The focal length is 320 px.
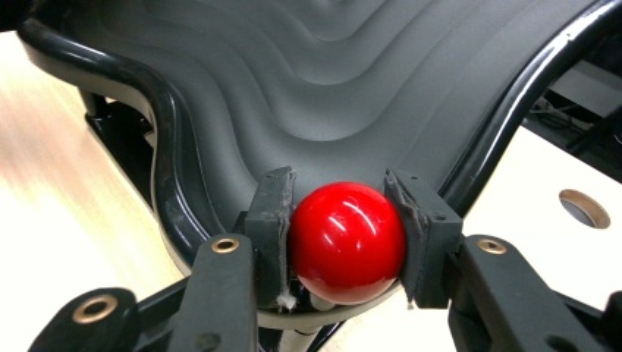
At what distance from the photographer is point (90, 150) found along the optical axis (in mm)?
260

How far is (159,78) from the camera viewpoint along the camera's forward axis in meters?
0.154

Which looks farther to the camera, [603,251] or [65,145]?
[603,251]

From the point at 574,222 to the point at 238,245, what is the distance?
360 millimetres

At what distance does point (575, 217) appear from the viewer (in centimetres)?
32.2

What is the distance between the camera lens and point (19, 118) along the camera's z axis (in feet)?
0.880

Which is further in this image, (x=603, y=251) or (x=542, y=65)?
(x=603, y=251)

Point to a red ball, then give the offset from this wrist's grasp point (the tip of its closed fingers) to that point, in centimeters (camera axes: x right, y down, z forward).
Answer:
(346,242), offset (0.0, 1.0, -3.3)

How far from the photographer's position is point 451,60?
0.145 metres

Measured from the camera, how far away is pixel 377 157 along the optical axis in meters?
0.143

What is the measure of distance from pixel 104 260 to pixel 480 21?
254 millimetres

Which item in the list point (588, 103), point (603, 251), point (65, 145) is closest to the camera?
point (65, 145)

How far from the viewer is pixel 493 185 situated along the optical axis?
12.59 inches

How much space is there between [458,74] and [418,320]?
162mm

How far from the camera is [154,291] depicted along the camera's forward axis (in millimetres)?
198

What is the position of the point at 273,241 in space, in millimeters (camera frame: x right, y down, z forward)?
(-9, 15, 74)

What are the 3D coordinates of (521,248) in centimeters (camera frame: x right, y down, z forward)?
(18.1, 6.3, 27.2)
